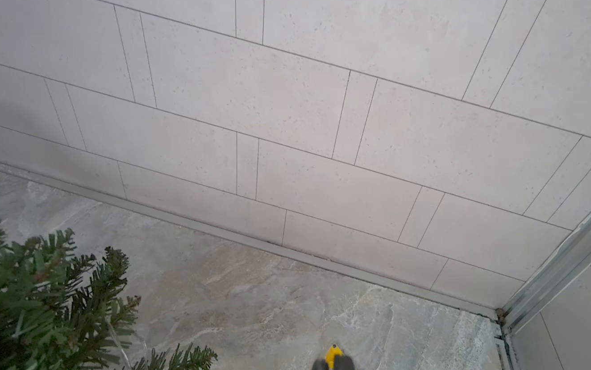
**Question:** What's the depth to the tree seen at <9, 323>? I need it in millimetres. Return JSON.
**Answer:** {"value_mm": 193}

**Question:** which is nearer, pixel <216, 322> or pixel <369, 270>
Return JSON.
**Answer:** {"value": "pixel <216, 322>"}

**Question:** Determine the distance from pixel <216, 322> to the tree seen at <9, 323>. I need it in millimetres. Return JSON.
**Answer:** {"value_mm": 300}

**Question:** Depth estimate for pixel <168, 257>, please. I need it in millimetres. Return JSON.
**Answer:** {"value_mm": 546}

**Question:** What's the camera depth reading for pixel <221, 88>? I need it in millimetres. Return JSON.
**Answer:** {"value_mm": 467}

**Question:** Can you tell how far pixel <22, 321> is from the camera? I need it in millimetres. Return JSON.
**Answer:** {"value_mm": 188}

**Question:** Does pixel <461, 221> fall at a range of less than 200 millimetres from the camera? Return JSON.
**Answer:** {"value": false}

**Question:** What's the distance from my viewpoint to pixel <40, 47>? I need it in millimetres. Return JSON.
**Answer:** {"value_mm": 520}

